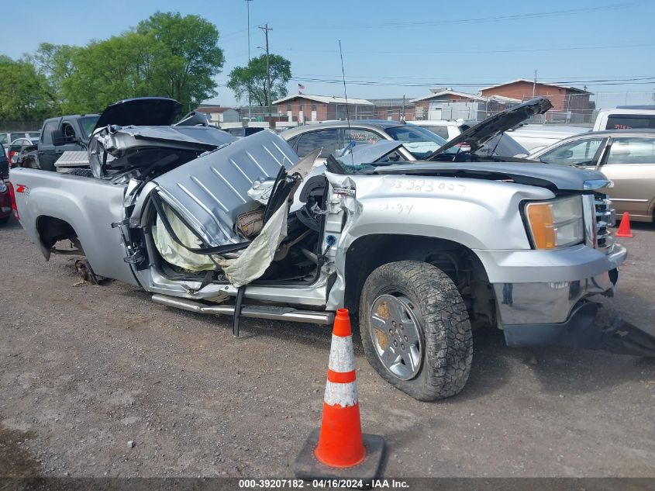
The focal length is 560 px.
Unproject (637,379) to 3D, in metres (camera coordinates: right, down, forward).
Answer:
(2.07, 0.89, 3.72)

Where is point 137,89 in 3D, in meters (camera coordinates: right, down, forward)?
(-17.95, -14.72, 52.75)

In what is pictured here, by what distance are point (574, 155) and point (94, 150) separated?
7824mm

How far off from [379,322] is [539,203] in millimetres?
1234

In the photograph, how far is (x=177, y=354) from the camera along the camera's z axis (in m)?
4.38

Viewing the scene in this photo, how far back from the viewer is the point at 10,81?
57.9m

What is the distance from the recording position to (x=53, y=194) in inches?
219

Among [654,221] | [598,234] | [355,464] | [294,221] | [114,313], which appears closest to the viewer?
[355,464]

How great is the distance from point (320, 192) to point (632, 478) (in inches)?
105

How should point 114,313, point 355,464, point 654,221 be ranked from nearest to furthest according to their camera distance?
point 355,464, point 114,313, point 654,221

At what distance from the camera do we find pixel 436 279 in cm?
335

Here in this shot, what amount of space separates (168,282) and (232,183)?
1024mm

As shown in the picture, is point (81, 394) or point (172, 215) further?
point (172, 215)

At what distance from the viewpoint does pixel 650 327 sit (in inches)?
185

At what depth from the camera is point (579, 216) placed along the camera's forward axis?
10.8ft

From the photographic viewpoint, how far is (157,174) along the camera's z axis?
516cm

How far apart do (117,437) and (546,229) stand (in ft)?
8.86

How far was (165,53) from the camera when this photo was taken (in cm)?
5422

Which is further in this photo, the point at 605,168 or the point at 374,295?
the point at 605,168

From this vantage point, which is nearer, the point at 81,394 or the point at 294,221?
the point at 81,394

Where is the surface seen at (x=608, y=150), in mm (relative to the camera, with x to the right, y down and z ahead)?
(4701, -1584, 9352)

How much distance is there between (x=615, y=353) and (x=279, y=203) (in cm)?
270

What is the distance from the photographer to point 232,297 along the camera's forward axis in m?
4.77
